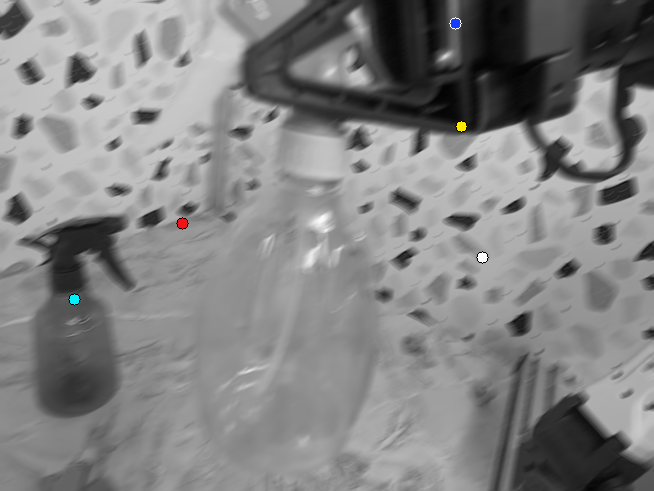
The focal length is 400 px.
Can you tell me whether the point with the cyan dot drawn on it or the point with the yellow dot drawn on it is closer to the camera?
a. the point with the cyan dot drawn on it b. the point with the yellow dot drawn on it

b

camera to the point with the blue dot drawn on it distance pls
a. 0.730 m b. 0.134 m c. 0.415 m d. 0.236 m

b

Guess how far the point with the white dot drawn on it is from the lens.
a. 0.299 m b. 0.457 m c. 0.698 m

c

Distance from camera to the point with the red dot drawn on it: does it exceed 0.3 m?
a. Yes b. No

a

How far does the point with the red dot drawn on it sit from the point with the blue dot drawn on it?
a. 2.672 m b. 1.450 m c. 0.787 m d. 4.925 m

c

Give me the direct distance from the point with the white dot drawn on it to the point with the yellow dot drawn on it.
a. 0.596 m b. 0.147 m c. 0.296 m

a

